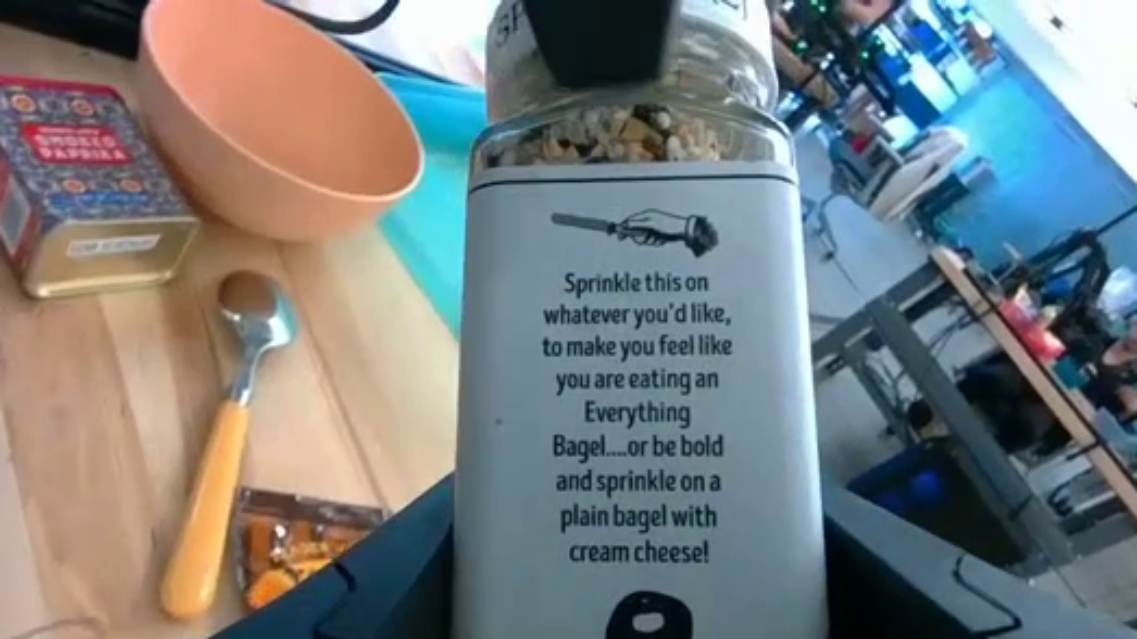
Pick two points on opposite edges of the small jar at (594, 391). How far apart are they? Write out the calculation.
Actual size: about 4.1 cm
Endpoints: (464, 391), (809, 391)
Size in the image = 809 - 464 = 345 px
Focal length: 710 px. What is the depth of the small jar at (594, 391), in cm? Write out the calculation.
Depth = focal length * actual size / size in the image = 710 * 4.1 / 345 = 8.4 cm
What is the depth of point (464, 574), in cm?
8.0
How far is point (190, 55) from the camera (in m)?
0.385
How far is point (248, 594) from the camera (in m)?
0.279
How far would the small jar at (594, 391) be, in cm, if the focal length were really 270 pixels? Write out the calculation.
Depth = focal length * actual size / size in the image = 270 * 4.1 / 345 = 3.2 cm
